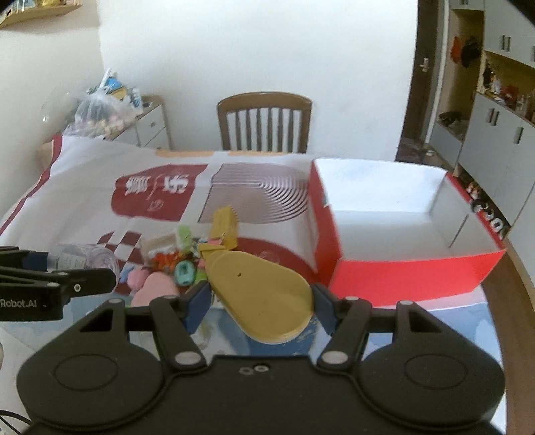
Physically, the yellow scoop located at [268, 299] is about 60 mm in length.
